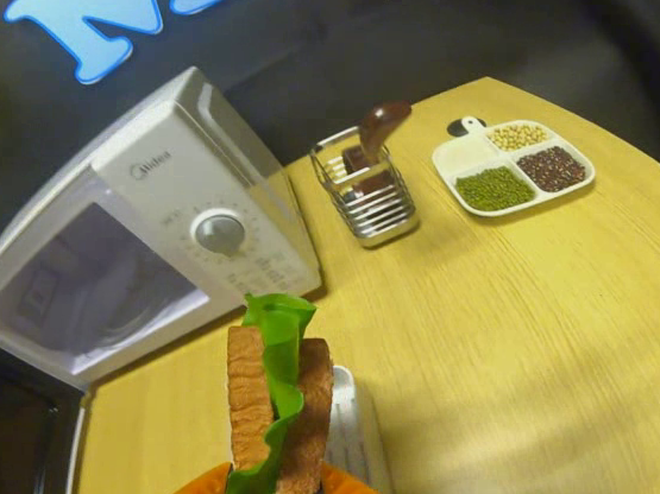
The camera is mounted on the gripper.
Prompt: Range to pixel (508, 242)?
Response: 331 mm

Prompt: Which of pixel (541, 468) or pixel (513, 435) is the shorter distance from the camera?
Response: Pixel (541, 468)

Prompt: How far is pixel (178, 474) from where the picture was taken?
Response: 295 mm

Prompt: Quick one: depth of pixel (459, 168)?
Response: 417 mm

Prompt: depth of pixel (404, 492)
Response: 210 mm

Prompt: Give me the depth of pixel (55, 377).
Response: 422 mm

